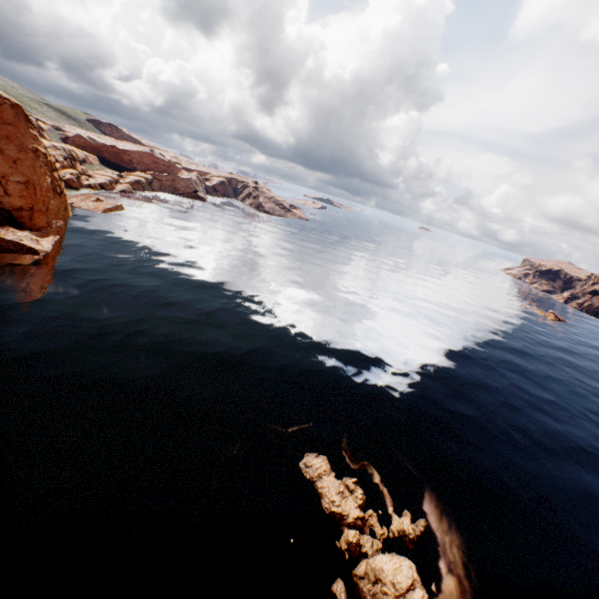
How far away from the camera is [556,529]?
24531mm

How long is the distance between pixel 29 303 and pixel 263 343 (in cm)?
2585

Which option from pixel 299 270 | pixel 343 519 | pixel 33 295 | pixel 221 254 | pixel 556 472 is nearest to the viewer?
pixel 343 519

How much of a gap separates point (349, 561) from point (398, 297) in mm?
59874

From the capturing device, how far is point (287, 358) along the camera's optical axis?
36.2m

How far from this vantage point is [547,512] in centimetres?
2581

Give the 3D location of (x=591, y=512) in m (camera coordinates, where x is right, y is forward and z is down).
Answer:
(26.43, 27.16, 19.31)

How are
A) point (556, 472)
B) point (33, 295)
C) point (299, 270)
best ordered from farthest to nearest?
point (299, 270)
point (33, 295)
point (556, 472)

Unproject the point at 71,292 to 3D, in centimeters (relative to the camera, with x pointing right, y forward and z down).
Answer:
(-2789, 3666, -86)

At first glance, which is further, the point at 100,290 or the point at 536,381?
the point at 536,381

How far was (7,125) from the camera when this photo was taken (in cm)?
4488

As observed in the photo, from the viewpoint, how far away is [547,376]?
52.7 metres

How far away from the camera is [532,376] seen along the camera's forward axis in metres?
50.9

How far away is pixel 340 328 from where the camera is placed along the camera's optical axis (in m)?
48.0

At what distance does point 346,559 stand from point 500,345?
2241 inches

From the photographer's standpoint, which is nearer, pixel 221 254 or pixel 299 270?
pixel 221 254

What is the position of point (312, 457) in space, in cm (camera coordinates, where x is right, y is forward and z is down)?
(102, 2422, 1275)

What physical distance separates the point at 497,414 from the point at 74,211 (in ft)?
279

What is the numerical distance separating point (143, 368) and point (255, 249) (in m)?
51.9

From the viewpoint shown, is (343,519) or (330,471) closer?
(343,519)

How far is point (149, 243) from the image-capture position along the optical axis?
59.2 m

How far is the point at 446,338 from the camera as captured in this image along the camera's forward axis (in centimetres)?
5631

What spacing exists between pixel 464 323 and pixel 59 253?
7780 cm
